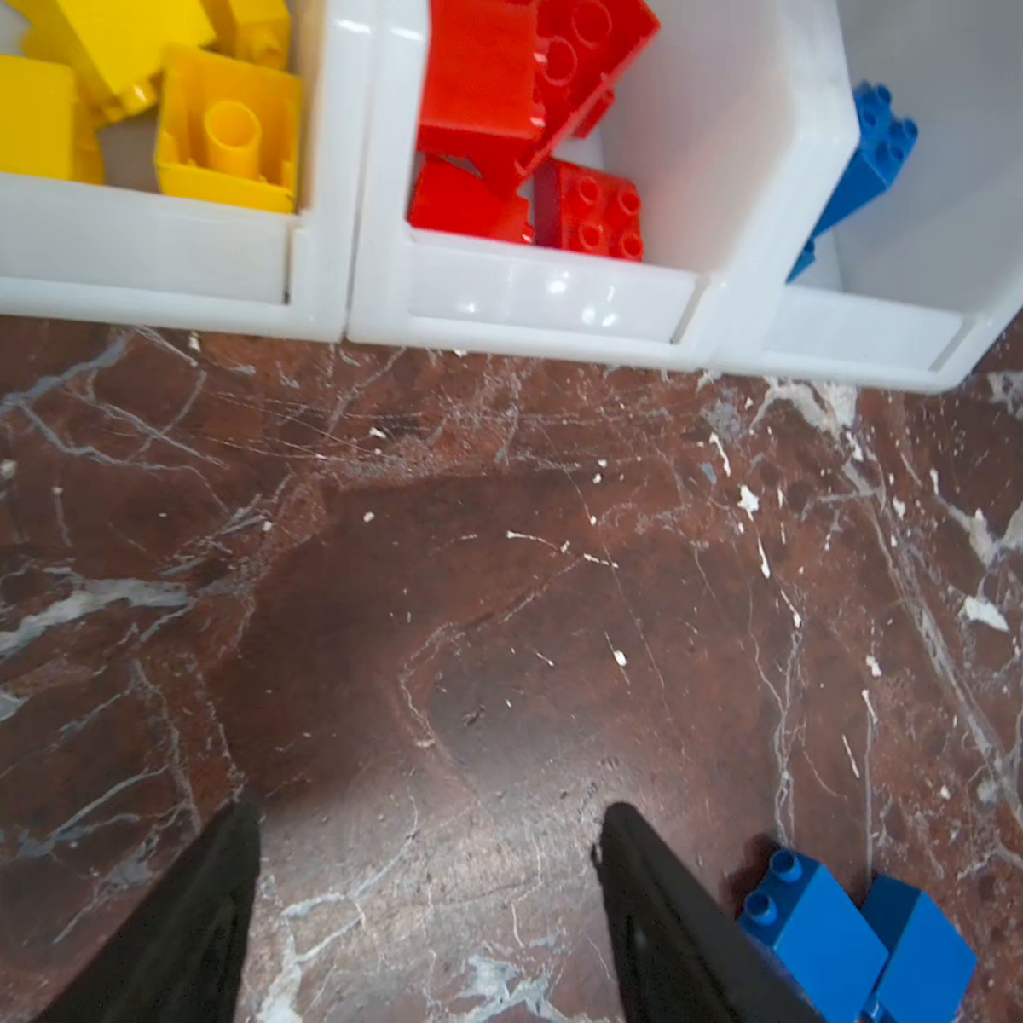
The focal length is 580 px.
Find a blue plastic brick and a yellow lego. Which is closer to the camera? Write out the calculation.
Blue plastic brick: pixel (803, 918), depth: about 18.2 cm
Yellow lego: pixel (229, 115), depth: about 14.3 cm
Comparison: 14.3 < 18.2
Closer: yellow lego
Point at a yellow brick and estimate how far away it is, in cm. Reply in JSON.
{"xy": [110, 40], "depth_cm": 13.4}
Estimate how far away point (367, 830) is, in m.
0.16
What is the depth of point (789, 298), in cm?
18.4
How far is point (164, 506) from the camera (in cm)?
16.3
